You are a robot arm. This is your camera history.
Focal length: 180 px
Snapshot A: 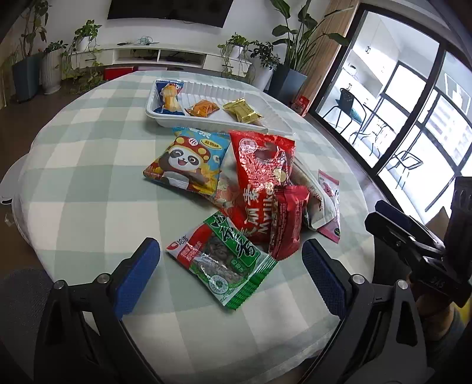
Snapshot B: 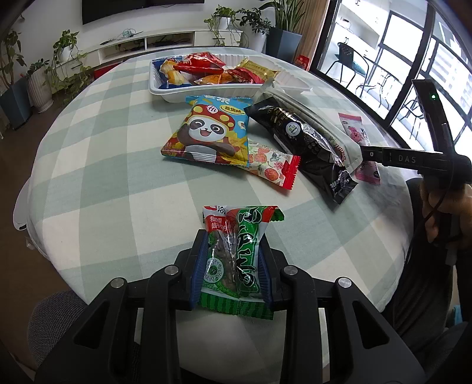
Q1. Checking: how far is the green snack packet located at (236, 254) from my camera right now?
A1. 9.8 cm

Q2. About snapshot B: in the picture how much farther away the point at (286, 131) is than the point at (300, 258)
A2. 5.5 cm

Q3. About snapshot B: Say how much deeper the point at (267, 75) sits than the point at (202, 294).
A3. 19.0 cm

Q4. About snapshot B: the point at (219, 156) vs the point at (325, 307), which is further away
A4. the point at (219, 156)

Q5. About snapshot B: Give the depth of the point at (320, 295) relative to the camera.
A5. 6.1 cm

